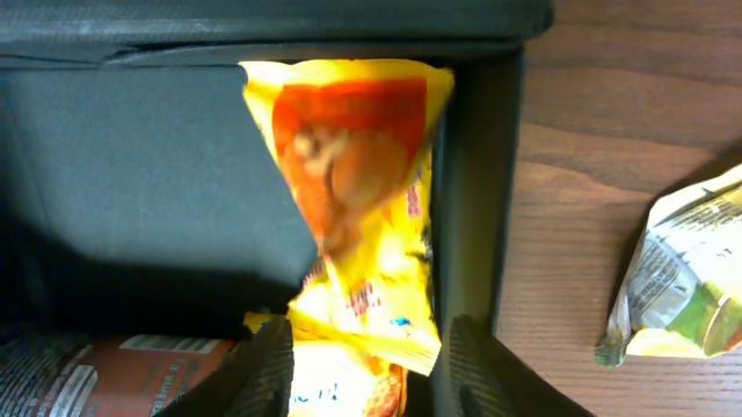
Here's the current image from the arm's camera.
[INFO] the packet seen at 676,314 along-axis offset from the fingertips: 40 mm
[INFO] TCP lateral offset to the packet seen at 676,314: right 117 mm
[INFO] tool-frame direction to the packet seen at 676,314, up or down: down
